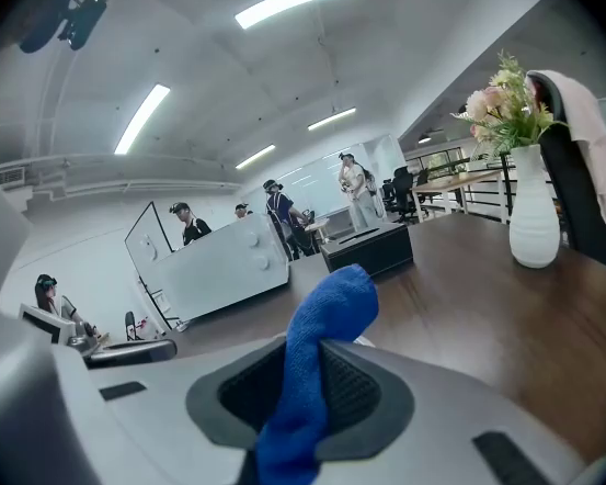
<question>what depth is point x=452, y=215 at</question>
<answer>The camera is 0.54 m from point x=452, y=215.</answer>
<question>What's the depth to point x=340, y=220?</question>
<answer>Looks like 4.56 m.</answer>
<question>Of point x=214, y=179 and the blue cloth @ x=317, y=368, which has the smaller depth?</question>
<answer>The closer one is the blue cloth @ x=317, y=368.</answer>
